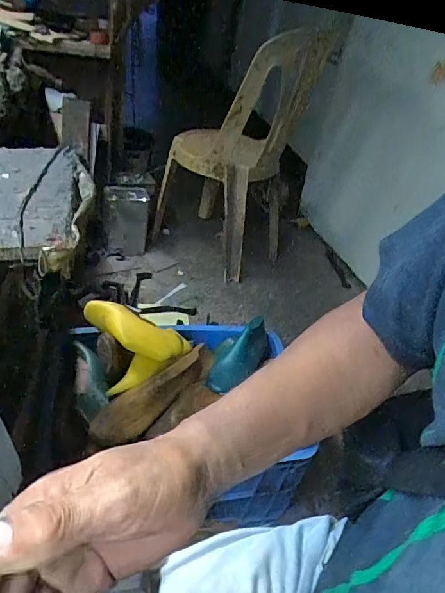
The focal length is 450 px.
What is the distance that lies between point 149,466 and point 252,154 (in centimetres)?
145.1

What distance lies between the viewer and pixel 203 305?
1617 mm

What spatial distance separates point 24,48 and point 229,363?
1.022 metres

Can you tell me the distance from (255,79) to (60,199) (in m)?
0.883

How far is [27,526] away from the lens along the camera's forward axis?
185mm

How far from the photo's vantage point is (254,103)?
1364 mm

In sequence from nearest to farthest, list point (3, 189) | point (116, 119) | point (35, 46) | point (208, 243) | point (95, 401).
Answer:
point (3, 189)
point (95, 401)
point (35, 46)
point (116, 119)
point (208, 243)

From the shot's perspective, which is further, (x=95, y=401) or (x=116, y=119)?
(x=116, y=119)

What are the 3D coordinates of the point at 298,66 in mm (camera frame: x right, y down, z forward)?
(234, -709, 1384)

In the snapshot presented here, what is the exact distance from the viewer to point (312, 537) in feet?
1.400

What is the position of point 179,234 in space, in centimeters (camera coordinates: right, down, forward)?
(-19.0, -27.5, 199.6)

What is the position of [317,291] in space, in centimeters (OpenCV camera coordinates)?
(41.9, -2.4, 198.9)

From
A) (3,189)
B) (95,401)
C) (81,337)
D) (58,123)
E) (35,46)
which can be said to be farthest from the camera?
(58,123)

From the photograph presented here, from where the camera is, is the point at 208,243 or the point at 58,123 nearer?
the point at 58,123

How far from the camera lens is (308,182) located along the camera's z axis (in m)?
1.915

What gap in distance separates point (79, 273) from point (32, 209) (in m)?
1.051

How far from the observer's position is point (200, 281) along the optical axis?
5.720ft

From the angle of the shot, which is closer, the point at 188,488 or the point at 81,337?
the point at 188,488

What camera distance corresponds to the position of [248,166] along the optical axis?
61.87 inches

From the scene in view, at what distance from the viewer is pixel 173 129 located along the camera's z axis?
7.214 ft

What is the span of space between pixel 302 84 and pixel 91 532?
5.069 feet

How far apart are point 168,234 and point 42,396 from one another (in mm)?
1198

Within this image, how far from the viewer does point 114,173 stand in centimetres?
197.4
